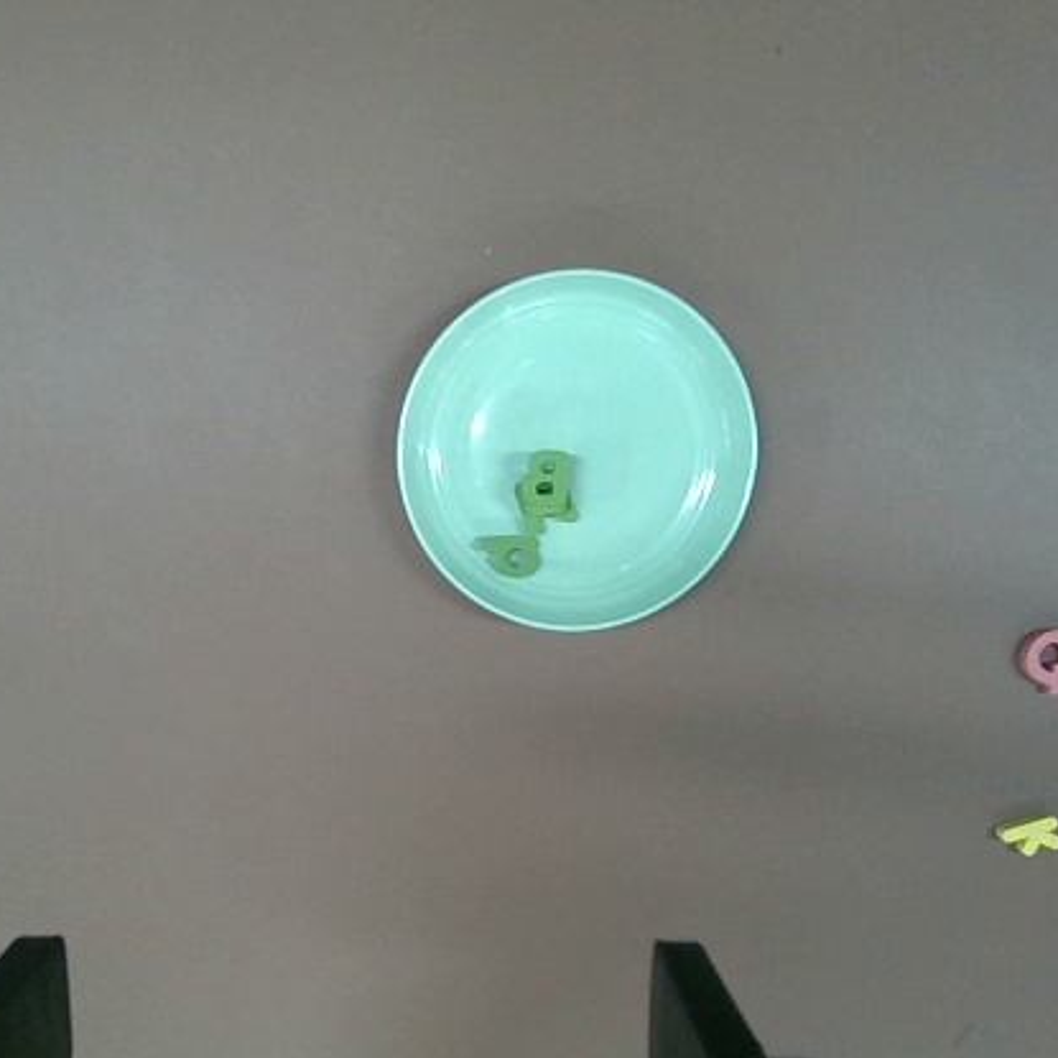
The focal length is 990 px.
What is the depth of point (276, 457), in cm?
58.7
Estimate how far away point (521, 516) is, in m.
0.58
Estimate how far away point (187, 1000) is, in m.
0.65
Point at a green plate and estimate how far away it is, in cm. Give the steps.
Position in the image: (597, 368)
Edges: (577, 271), (577, 630)
Apparent size = 630 - 271 = 359 px
Actual size: about 20.0 cm
Distance from the camera = focal length * actual size / apparent size = 990 * 20.0 / 359 = 55.2 cm
